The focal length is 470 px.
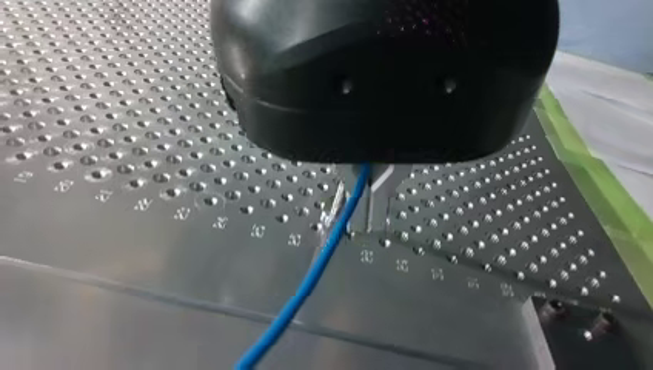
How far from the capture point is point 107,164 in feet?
0.853

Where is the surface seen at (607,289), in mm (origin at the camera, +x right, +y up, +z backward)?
(165, -53, -281)

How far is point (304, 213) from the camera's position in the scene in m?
0.272

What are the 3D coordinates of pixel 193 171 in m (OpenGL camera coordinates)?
(-0.081, 0.016, -0.274)

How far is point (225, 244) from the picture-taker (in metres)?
0.234

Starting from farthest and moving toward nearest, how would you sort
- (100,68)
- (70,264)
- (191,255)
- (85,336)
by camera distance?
(100,68)
(191,255)
(70,264)
(85,336)

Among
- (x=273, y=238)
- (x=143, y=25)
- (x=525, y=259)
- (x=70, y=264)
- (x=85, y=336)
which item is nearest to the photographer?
(x=85, y=336)

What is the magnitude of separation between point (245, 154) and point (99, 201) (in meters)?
0.094

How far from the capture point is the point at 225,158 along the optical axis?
0.293m

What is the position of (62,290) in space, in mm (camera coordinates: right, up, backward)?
(-109, -37, -190)

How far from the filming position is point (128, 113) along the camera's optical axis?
1.013ft

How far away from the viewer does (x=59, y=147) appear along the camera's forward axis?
262 millimetres

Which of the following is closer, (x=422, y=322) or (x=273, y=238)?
(x=422, y=322)

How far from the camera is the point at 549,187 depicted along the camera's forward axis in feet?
1.207

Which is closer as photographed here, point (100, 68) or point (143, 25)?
point (100, 68)

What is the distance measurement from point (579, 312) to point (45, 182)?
0.285m

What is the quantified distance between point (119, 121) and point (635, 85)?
779 millimetres

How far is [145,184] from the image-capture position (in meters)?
0.254

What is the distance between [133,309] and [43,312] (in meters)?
0.032

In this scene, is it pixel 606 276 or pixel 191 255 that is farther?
pixel 606 276

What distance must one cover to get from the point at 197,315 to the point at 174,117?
16.4 centimetres

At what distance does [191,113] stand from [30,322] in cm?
18.4

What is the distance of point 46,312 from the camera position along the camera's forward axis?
18.1cm
